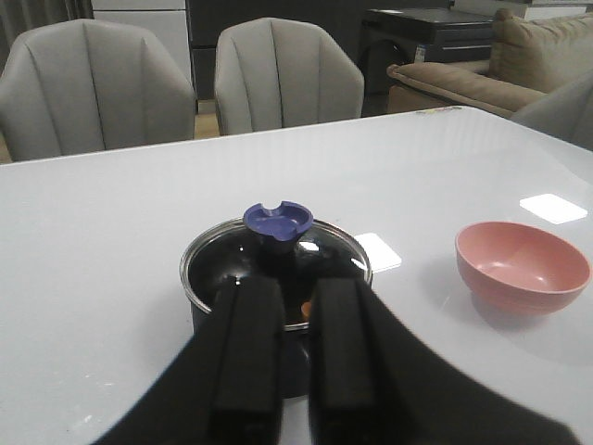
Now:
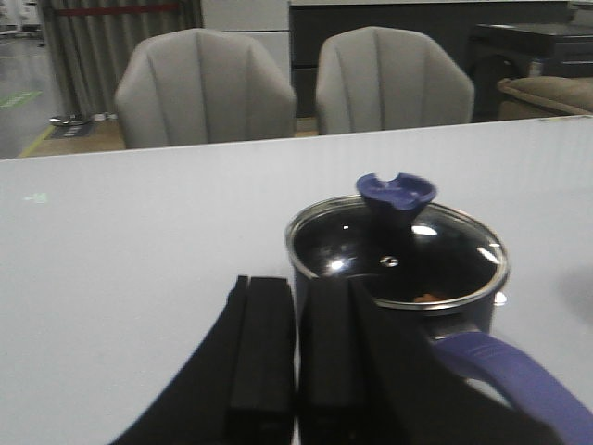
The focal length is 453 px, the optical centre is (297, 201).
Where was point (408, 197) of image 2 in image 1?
[289, 225]
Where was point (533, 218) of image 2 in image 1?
[406, 214]
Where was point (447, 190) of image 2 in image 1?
[337, 190]
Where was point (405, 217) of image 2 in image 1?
[286, 245]
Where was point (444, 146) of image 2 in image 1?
[335, 143]
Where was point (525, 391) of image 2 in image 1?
hidden
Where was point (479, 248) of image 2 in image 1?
[351, 259]
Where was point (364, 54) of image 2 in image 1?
[260, 46]
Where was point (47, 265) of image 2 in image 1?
out of view
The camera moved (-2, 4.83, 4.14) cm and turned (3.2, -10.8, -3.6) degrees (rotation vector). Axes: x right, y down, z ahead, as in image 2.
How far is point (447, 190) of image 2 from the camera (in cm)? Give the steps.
Same point in image 1: (337, 190)
Lens distortion: small
With the camera's turn undone = (337, 190) rotated by (-3.2, 10.8, 3.6) degrees = (425, 221)
Shift in y = 221 - 190 = 31 px
Pixels from centre = 221 - 201 = 20 px
Depth = (focal length × move down - pixels from centre × move ahead) / shift = (453 × 4.83 - 20 × 4.14) / 31 = (2187.99 - 82.8) / 31 = 2105.19 / 31 = 67.9 cm
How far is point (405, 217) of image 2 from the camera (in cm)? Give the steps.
Same point in image 1: (286, 245)
Lens distortion: small
With the camera's turn undone = (286, 245) rotated by (-3.2, 10.8, 3.6) degrees = (369, 273)
Shift in y = 273 - 217 = 56 px
Pixels from centre = 273 - 201 = 72 px
Depth = (focal length × move down - pixels from centre × move ahead) / shift = (453 × 4.83 - 72 × 4.14) / 56 = (2187.99 - 298.08) / 56 = 1889.91 / 56 = 33.7 cm
